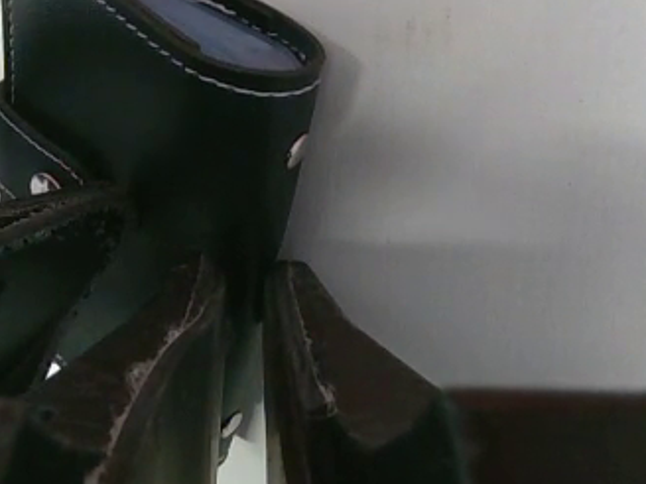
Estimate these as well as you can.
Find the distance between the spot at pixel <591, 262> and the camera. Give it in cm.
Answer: 11.5 centimeters
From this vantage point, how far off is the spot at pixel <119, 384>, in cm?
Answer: 8.1 centimeters
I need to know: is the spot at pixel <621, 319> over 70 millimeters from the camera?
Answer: yep
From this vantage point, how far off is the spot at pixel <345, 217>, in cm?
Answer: 14.0 centimeters
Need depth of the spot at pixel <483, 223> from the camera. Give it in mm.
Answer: 123 millimeters
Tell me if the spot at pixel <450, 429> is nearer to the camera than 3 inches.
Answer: yep
